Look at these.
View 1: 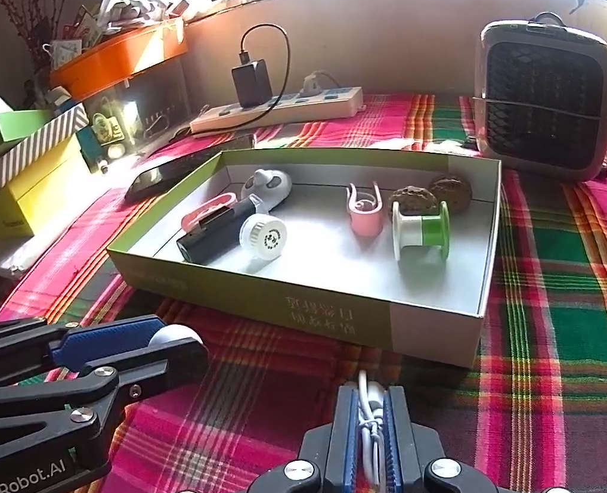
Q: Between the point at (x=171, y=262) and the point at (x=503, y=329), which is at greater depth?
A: point at (x=171, y=262)
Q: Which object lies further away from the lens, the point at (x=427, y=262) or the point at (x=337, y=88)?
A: point at (x=337, y=88)
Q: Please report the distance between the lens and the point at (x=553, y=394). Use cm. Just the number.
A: 12.1
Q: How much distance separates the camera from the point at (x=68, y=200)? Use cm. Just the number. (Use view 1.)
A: 49.5
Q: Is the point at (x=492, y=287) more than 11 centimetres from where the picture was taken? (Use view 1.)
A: yes
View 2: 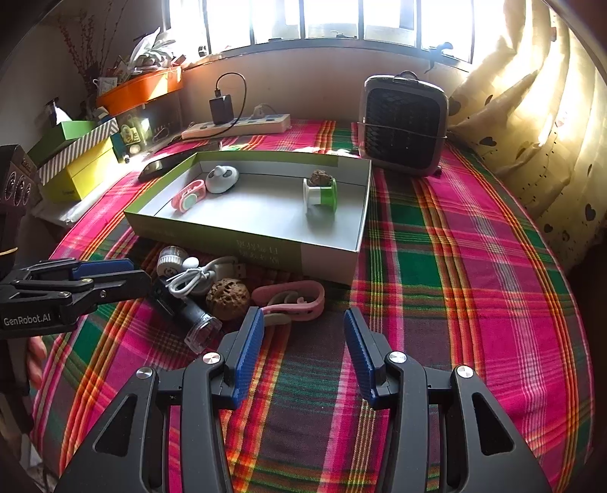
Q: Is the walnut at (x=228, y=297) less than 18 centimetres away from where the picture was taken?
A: yes
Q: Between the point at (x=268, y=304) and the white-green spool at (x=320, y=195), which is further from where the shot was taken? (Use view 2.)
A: white-green spool at (x=320, y=195)
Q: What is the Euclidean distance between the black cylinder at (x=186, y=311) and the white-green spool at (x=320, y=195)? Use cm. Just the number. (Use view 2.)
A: 14.9
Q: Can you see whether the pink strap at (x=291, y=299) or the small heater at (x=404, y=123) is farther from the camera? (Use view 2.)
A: small heater
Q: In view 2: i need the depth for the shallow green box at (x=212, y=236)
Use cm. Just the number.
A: 17.2
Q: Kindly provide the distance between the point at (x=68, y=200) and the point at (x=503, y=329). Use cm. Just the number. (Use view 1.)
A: 59.5
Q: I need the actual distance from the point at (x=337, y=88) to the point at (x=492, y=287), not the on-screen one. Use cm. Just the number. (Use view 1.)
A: 41.5
